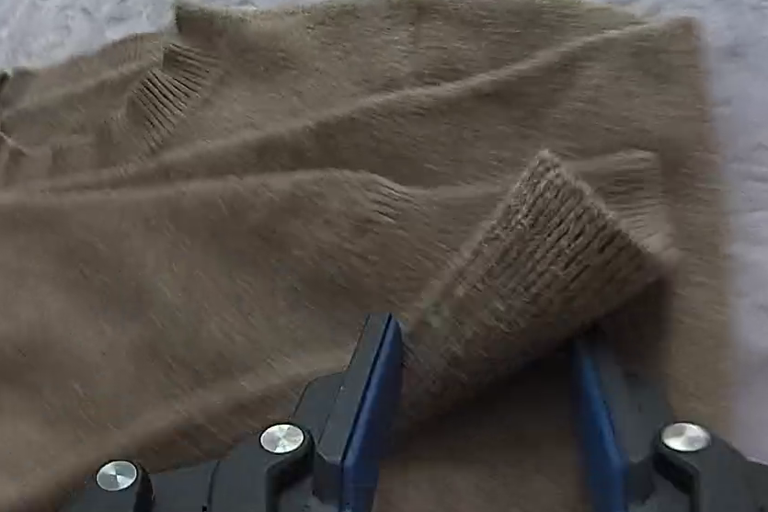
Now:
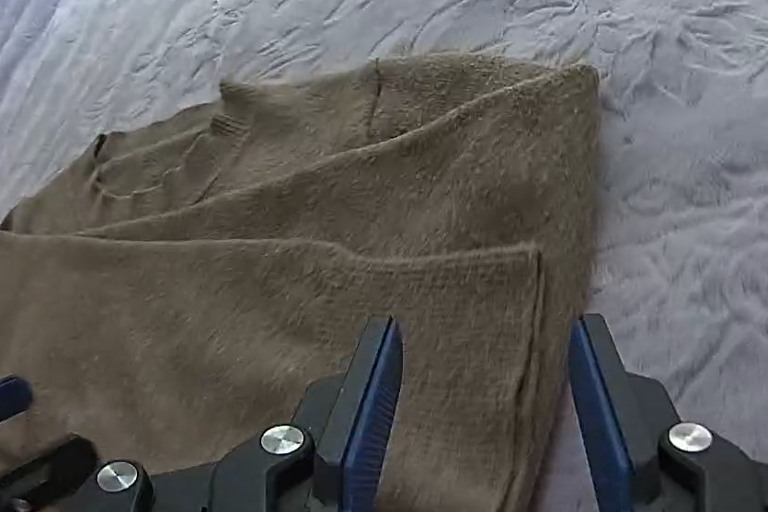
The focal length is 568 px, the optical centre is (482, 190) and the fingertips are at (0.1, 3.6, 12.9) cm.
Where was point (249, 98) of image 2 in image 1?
[218, 26]
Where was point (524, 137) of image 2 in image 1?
[647, 88]
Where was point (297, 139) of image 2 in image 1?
[299, 78]
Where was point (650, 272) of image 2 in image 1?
out of view
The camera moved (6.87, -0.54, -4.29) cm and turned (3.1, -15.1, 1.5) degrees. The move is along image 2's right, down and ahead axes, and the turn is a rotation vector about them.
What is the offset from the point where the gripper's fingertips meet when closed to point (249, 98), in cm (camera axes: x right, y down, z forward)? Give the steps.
Match in image 1: (218, 26)
Lens distortion: noticeable, but triangulation still works here
With the camera's turn undone = (218, 26) rotated by (-3.1, 15.1, -1.5) degrees = (382, 75)
Shift in x = 382 - 249 = 133 px
Pixels from centre = 382 - 482 = -100 px
Depth = (focal length * move right - pixels from centre * move ahead) / shift = (568 * 6.87 - (-100) * (-4.29)) / 133 = (3902.16 - 429) / 133 = 3473.16 / 133 = 26.1 cm
Right of the camera: about -11.5 cm
Down from the camera: about -4.5 cm
Offset = (right, down, depth) - fingertips = (-11.5, -4.5, 26.1) - (0.1, 3.6, 12.9) = (-11.6, -8.1, 13.2) cm
Is that point where the fingertips would close? no
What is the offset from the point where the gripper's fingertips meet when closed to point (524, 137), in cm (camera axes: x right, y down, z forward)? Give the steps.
Match in image 1: (647, 88)
Lens distortion: small
With the camera's turn undone = (647, 88) rotated by (-3.1, 15.1, -1.5) degrees = (822, 102)
Shift in x = 822 - 524 = 298 px
Pixels from centre = 822 - 482 = 340 px
Depth = (focal length * move right - pixels from centre * move ahead) / shift = (568 * 6.87 - 340 * (-4.29)) / 298 = (3902.16 - (-1458.6)) / 298 = 5360.76 / 298 = 18.0 cm
Right of the camera = (x - centre x) * depth / focal length = (524 - 482) * 18.0 / 568 = 1.3 cm
Down from the camera = (y - centre y) * depth / focal length = (137 - 190) * 18.0 / 568 = -1.7 cm
Offset = (right, down, depth) - fingertips = (1.3, -1.7, 18.0) - (0.1, 3.6, 12.9) = (1.2, -5.3, 5.1) cm
Is that point where the fingertips would close? no
